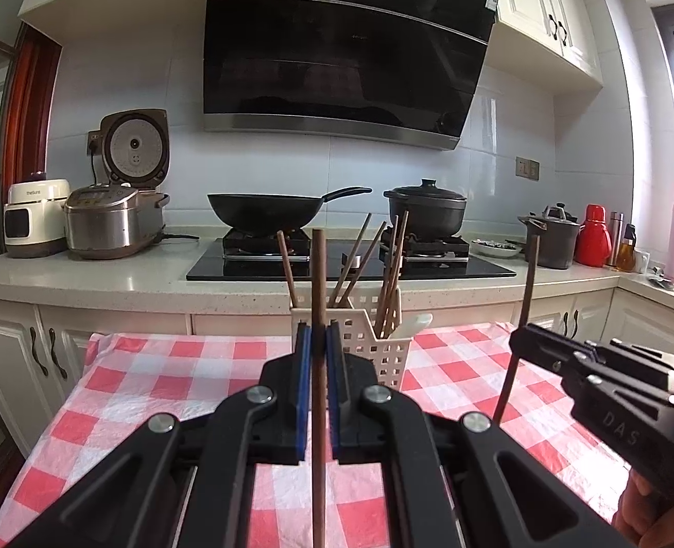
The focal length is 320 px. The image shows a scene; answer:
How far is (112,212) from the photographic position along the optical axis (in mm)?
617

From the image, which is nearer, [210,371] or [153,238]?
[210,371]

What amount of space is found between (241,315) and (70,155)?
1024 mm

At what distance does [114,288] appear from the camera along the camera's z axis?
0.479 m

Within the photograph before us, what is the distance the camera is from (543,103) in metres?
1.211

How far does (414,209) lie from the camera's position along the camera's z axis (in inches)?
32.12

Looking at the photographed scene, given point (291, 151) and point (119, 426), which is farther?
point (291, 151)

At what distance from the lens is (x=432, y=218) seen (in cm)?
80.8

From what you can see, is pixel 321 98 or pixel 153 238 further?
pixel 321 98

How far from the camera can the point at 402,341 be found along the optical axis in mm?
369

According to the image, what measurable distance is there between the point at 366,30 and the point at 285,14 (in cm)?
24.2

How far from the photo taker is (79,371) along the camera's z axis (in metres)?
0.511

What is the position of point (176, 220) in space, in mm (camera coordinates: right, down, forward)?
(-564, -183, 1008)

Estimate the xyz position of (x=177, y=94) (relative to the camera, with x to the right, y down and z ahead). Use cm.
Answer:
(-55.1, -62.2, 88.1)

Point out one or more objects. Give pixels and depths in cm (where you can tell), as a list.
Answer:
- steel rice cooker (106, 219): 61.3 cm
- lidded black pot (427, 212): 80.5 cm
- black wok (263, 212): 70.1 cm
- black glass hob (269, 269)

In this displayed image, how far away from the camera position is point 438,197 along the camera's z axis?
2.603 feet

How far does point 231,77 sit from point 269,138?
0.891 feet

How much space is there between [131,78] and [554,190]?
1992 millimetres
